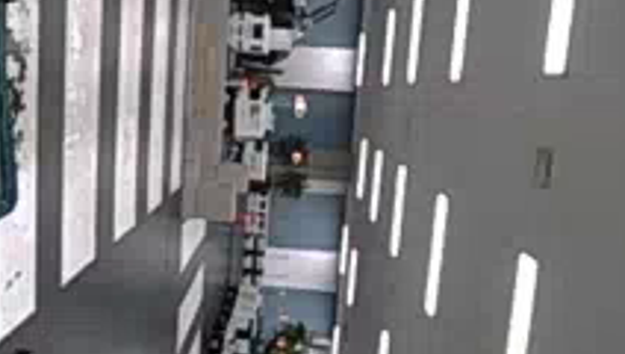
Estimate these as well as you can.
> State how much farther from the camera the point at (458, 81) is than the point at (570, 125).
2.51 m.
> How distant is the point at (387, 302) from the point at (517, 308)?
4.54 m.
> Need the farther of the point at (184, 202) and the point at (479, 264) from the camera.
The point at (184, 202).
